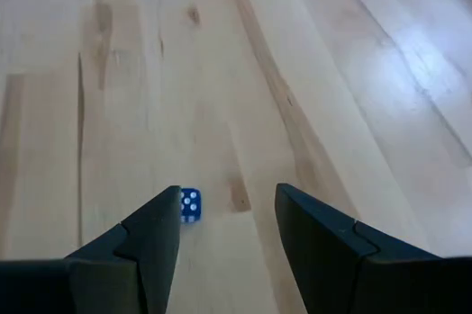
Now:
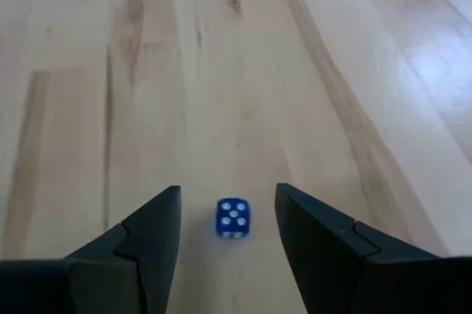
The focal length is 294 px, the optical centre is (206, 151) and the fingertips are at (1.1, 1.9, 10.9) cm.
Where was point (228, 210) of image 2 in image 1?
[183, 198]
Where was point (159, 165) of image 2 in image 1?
[126, 160]
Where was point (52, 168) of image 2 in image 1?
[30, 162]
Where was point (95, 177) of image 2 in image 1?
[69, 171]
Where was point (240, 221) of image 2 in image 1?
[192, 207]
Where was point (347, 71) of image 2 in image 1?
[288, 76]
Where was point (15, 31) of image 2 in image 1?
out of view
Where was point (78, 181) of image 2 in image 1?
[54, 174]
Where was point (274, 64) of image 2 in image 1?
[227, 70]
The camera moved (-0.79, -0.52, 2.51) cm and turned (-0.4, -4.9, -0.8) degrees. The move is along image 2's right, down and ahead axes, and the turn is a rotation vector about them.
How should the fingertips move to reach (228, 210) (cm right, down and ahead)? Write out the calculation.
In image 1: (183, 198)
Lens distortion: small
Corrected for the turn = (183, 198) rotated by (0.4, 4.9, 0.8) degrees = (208, 196)
Shift in x = 208 − 228 = -20 px
Pixels from centre = 208 − 206 = 2 px
Depth = (focal length × move right − pixels from centre × move ahead) / shift = (294 × (-0.79) − 2 × 2.51) / (-20) = (-232.26 − 5.02) / (-20) = -237.28 / (-20) = 11.9 cm
Right of the camera = (x − centre x) × depth / focal length = (228 − 206) × 11.9 / 294 = 0.9 cm
Down from the camera = (y − centre y) × depth / focal length = (210 − 151) × 11.9 / 294 = 2.4 cm
From the fingertips = (right, down, depth) − fingertips = (0.9, 2.4, 11.9) − (1.1, 1.9, 10.9) = (-0.2, 0.5, 1.0) cm
Between the fingers? maybe
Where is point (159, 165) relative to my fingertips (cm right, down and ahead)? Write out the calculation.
In image 1: (126, 160)
Lens distortion: small
Corrected for the turn = (126, 160) rotated by (0.4, 4.9, 0.8) degrees = (152, 157)
Shift in y = 157 − 165 = -8 px, too small to triangulate
Estimated depth ≈ 14.0 cm
Right of the camera = (x − centre x) × depth / focal length = (159 − 206) × 14.0 / 294 = -2.2 cm
Down from the camera = (y − centre y) × depth / focal length = (165 − 151) × 14.0 / 294 = 0.7 cm
From the fingertips = (right, down, depth) − fingertips = (-2.2, 0.7, 14.0) − (1.1, 1.9, 10.9) = (-3.3, -1.2, 3.1) cm
Between the fingers? no
